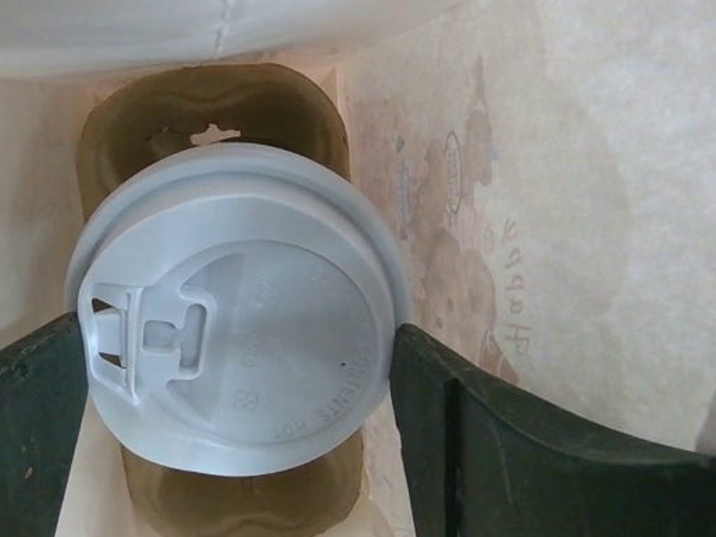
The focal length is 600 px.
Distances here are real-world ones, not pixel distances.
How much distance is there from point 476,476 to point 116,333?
7.7 centimetres

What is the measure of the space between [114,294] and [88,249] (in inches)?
0.46

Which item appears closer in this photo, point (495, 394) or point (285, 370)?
point (495, 394)

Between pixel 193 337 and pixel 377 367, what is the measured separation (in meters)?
0.041

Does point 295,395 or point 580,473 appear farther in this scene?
point 295,395

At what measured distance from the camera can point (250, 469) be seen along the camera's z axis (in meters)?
0.136

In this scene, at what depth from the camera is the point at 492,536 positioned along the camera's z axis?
0.085m

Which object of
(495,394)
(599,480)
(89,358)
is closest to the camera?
(599,480)

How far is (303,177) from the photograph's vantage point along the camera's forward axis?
12.5 cm

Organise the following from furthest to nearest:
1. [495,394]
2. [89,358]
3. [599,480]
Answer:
[89,358] → [495,394] → [599,480]

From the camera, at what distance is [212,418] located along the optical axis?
0.132 metres

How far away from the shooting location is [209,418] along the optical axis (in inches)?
5.19

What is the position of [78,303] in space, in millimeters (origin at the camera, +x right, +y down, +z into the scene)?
(-60, 8, 120)

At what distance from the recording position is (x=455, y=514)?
101 millimetres

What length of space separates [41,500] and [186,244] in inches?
2.29

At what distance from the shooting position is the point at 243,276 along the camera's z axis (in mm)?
126

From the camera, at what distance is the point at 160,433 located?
0.423ft

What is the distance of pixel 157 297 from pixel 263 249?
0.082 feet

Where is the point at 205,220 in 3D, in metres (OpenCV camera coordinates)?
(-0.031, -0.010, 0.119)

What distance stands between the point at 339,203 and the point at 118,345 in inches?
2.24

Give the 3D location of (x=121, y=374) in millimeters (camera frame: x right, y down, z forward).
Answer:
(-52, 23, 125)

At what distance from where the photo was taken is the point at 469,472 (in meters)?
0.095

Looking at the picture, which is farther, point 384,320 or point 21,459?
point 384,320
